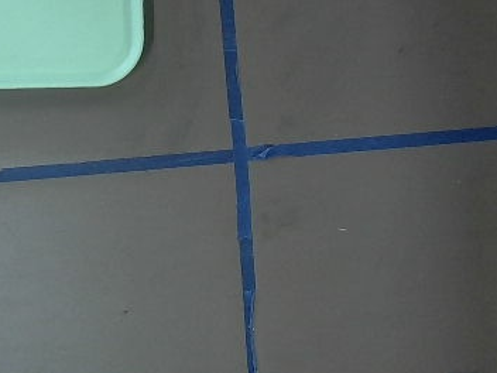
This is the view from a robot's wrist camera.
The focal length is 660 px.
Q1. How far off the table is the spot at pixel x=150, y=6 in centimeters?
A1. 0.0

